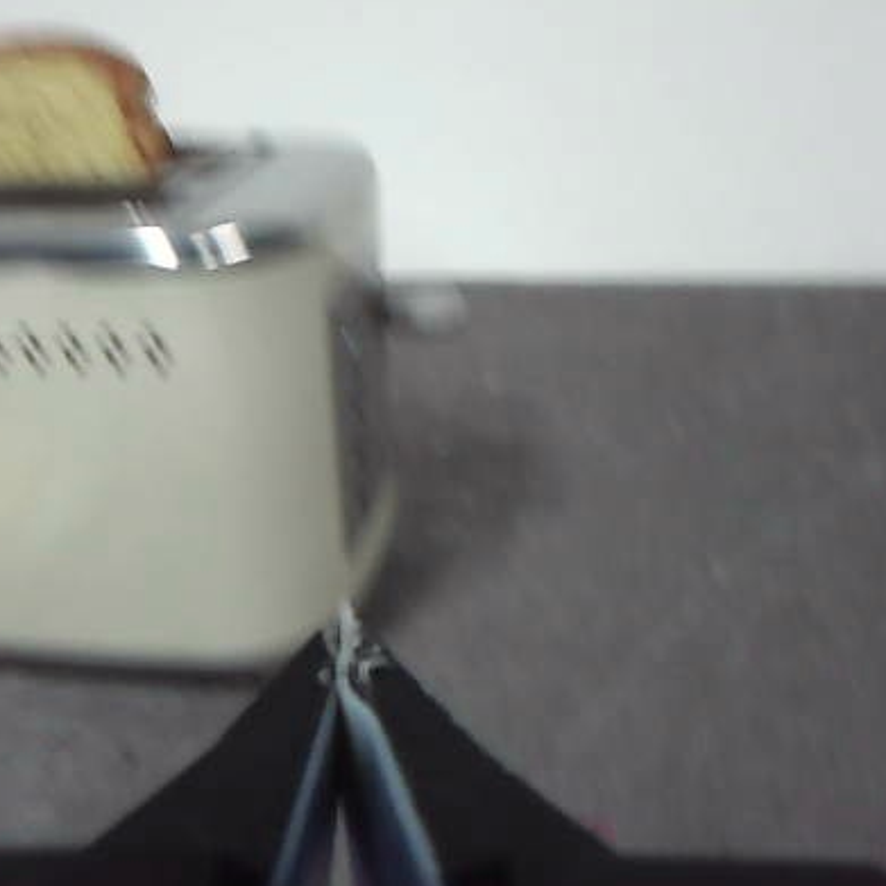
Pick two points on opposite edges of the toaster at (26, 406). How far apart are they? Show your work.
True span ~ 16.9 cm
Edges: (18, 192), (37, 651)
Apparent span = sqrt((37 - 18)**2 + (651 - 192)**2) = 459 px
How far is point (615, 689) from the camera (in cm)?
37.2
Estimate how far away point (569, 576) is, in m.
0.436
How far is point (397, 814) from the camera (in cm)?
9.0
